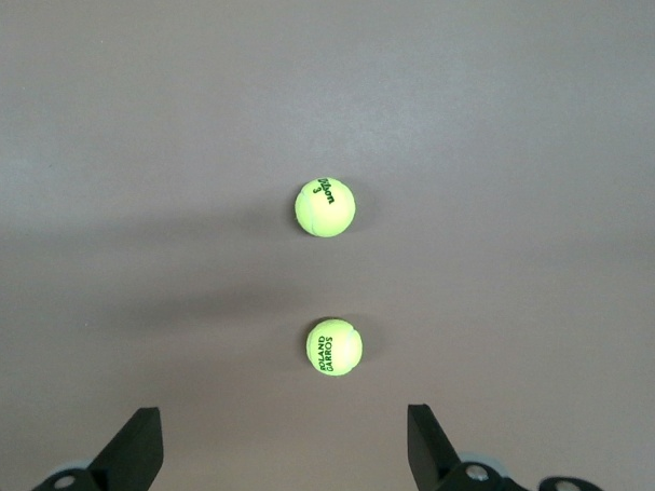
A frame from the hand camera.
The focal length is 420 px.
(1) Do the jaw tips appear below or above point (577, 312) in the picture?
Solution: below
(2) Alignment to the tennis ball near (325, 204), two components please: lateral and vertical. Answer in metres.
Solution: right 0.028, up 0.086
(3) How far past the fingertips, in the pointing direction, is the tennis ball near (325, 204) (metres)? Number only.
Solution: 0.300
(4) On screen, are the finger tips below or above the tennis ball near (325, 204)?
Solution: below
